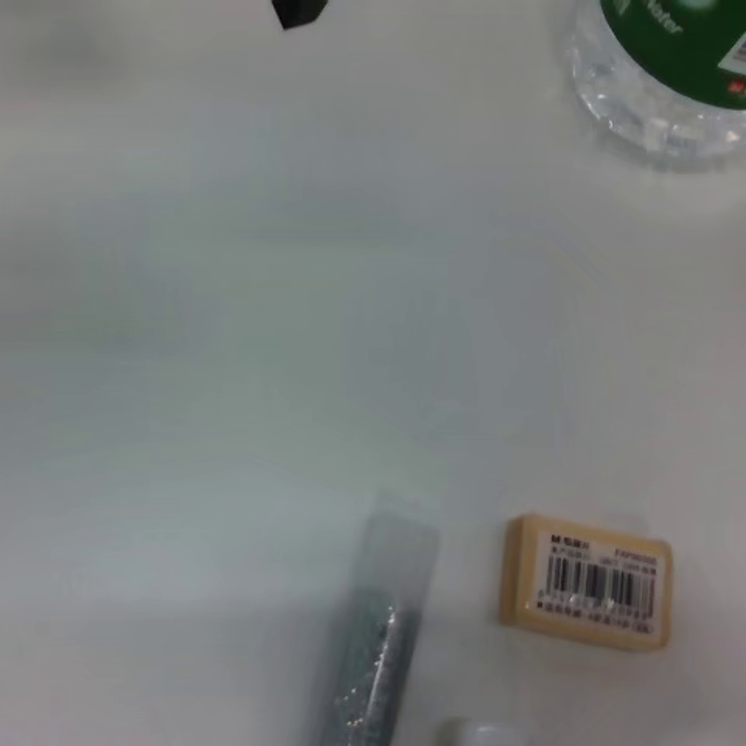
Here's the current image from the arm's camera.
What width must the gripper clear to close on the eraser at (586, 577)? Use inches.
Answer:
0.9 in.
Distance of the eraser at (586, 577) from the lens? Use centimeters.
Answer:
18.7 cm.
